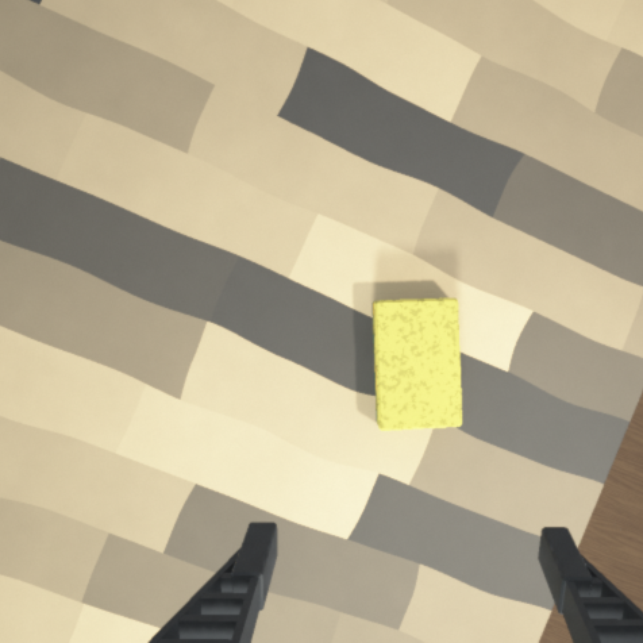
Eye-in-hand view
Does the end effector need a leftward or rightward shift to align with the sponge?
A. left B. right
B.
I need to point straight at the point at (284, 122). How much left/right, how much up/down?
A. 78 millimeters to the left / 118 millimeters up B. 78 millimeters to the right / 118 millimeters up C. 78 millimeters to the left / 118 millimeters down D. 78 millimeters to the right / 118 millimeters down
A.
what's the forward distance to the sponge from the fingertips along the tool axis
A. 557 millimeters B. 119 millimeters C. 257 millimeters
C.
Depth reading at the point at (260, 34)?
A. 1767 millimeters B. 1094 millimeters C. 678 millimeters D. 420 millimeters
D.
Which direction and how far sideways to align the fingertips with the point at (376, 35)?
11 millimeters to the left
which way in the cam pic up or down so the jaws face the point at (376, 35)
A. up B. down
A.
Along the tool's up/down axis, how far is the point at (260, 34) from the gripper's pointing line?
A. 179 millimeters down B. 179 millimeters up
B.
